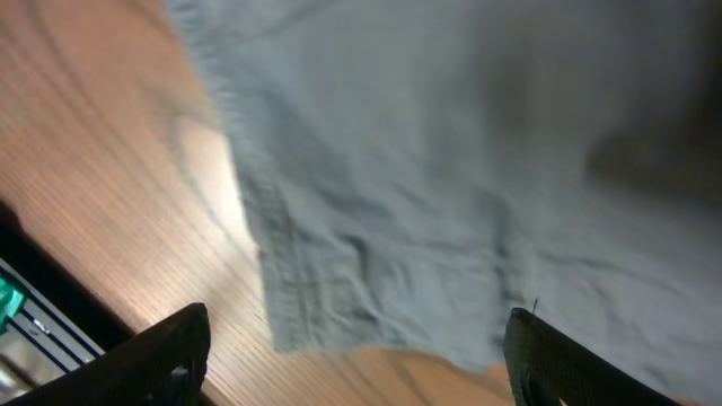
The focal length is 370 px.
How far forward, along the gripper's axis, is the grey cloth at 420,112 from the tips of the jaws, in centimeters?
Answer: About 10.4 centimeters
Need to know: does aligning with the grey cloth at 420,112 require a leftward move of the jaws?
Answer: No
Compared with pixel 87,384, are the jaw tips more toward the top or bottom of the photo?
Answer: Top
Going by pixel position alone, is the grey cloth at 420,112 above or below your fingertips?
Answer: Above
